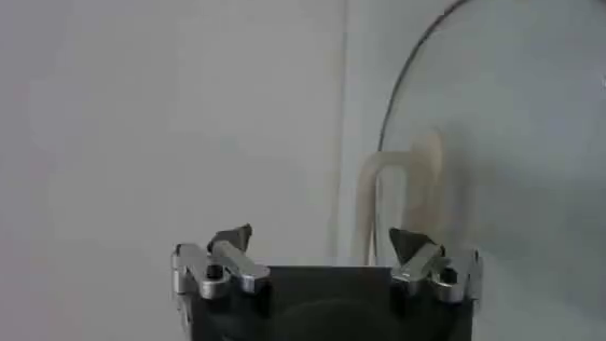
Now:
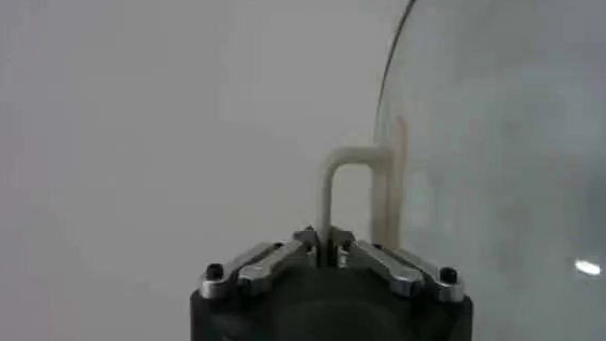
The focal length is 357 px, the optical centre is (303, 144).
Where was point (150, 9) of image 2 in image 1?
[67, 25]
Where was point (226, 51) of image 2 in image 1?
[153, 70]
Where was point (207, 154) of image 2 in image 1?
[134, 179]
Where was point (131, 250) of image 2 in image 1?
[45, 290]
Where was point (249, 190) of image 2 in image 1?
[181, 214]
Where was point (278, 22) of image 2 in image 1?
[207, 41]
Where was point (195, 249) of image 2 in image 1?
[122, 282]
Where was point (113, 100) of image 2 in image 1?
[24, 124]
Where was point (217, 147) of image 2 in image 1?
[144, 170]
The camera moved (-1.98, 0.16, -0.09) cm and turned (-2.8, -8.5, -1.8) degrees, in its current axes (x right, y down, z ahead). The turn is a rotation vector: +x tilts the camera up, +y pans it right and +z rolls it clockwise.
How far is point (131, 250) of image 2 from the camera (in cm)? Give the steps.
Same point in image 1: (45, 290)
Lens distortion: small
With the camera's turn undone = (45, 290) rotated by (2.8, 8.5, 1.8) degrees = (118, 252)
Shift in x = 118 - 131 = -13 px
Pixels from centre = 118 - 303 = -185 px
Depth = (focal length × move right - pixels from centre × move ahead) / shift = (357 × (-1.98) - (-185) × (-0.09)) / (-13) = (-706.86 - 16.65) / (-13) = -723.51 / (-13) = 55.7 cm
